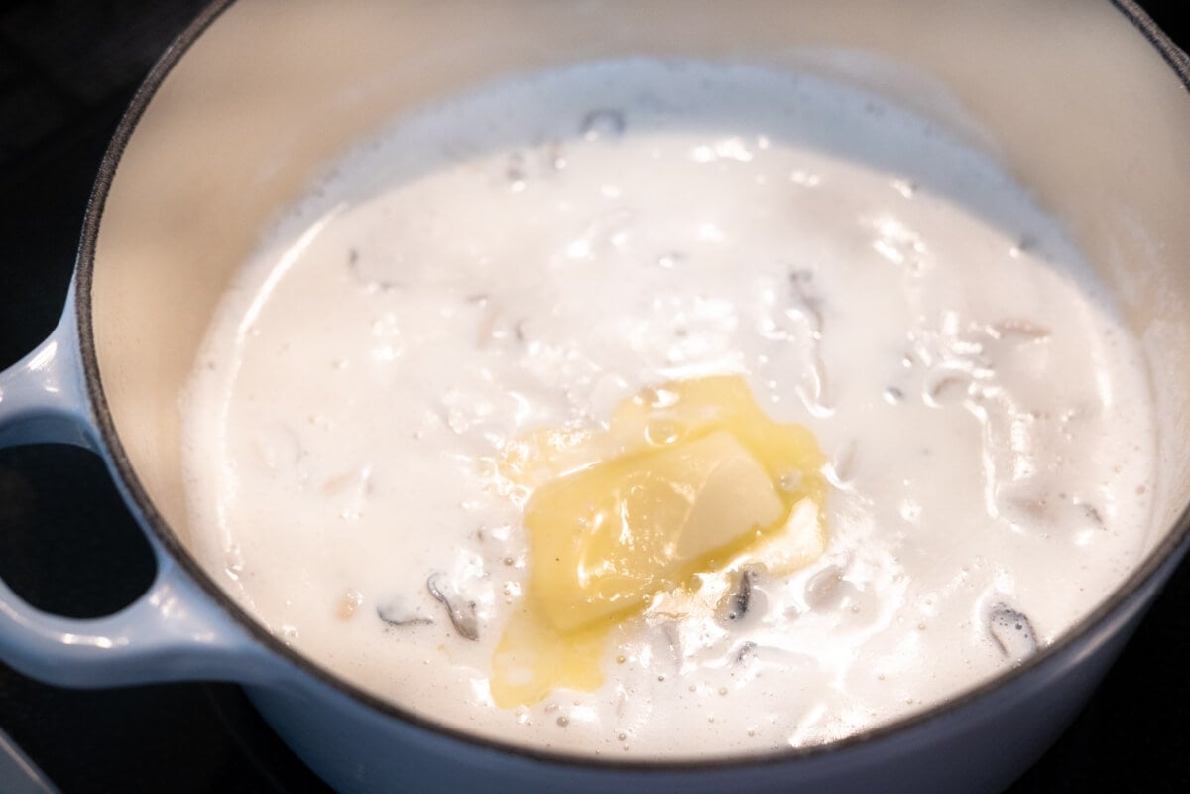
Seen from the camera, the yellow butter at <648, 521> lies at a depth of 37.5 cm.
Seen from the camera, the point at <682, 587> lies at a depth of 37.2 cm.
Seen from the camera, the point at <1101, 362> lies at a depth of 41.6 cm.
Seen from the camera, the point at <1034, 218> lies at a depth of 44.6 cm.
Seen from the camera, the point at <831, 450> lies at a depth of 39.4 cm.
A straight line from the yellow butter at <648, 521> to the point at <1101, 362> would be 11.6 cm long.
